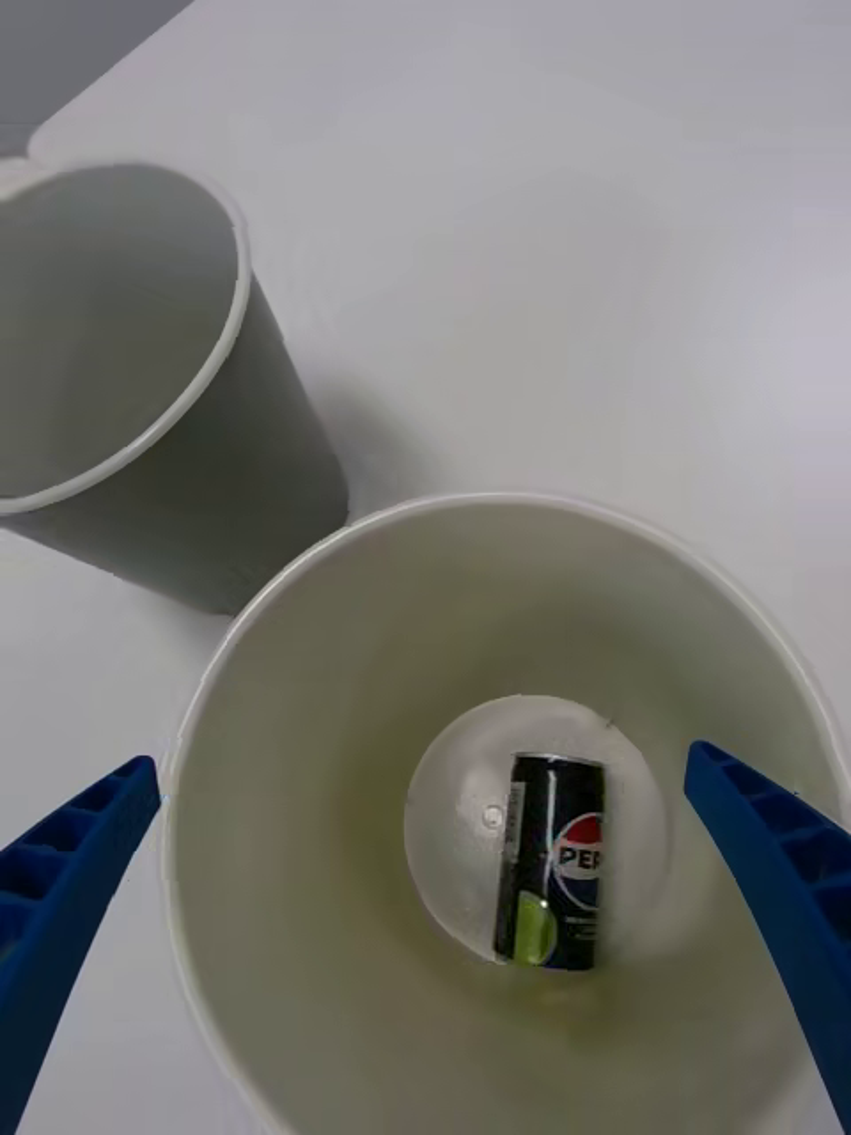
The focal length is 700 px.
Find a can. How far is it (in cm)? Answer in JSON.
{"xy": [554, 821], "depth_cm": 36.8}
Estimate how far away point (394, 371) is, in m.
0.548
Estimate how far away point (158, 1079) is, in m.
0.401
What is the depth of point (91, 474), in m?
0.280
